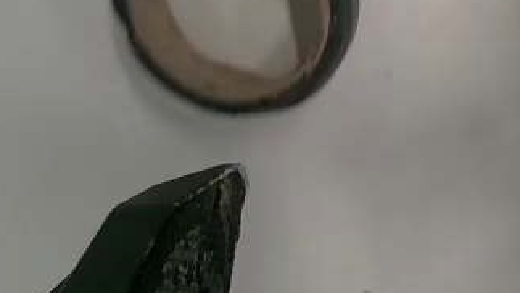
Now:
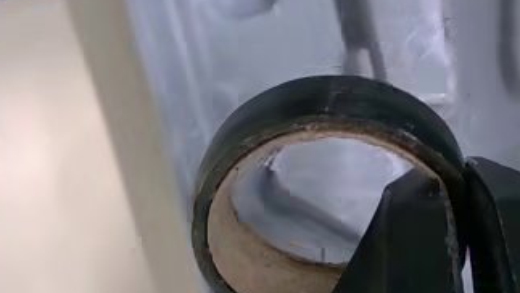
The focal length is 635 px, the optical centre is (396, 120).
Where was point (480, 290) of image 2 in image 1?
on the gripper
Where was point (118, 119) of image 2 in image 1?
out of view
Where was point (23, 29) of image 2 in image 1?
out of view
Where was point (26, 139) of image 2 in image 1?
out of view
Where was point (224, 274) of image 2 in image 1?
on the gripper
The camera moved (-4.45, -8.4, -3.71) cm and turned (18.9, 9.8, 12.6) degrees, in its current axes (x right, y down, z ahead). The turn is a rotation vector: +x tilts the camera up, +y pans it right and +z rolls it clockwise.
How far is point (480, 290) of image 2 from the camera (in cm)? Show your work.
Match in image 1: it moves with the camera, so can't triangulate
Estimated depth ≈ 8.0 cm
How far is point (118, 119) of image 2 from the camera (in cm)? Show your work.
Match in image 1: out of view, so can't triangulate
Estimated depth ≈ 12.3 cm
